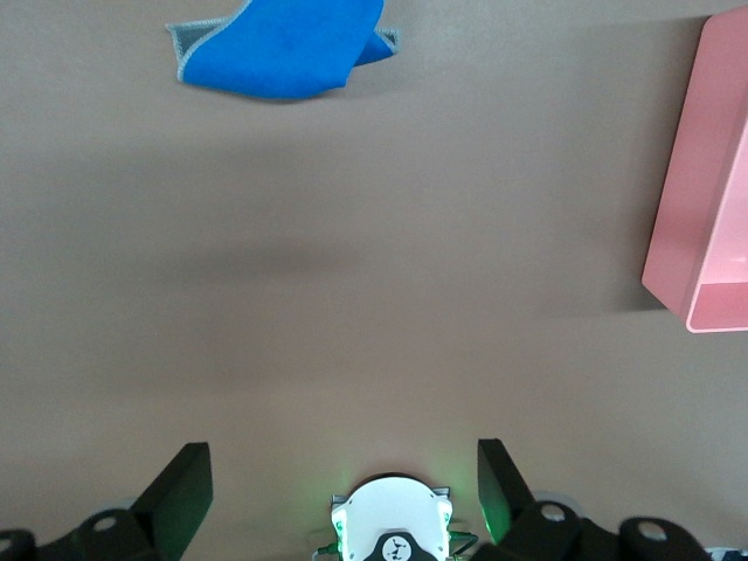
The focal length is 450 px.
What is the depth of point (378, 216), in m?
0.520
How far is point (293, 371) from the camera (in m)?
0.600
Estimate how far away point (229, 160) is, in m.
0.487
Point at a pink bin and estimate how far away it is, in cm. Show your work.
Pixel: (713, 199)
Edges: (694, 57), (694, 332)
Size in pixels = 332 - 57 = 275 px
Real size ≈ 29.1 cm
Distance = focal length * real size / size in pixels = 450 * 29.1 / 275 = 47.6 cm
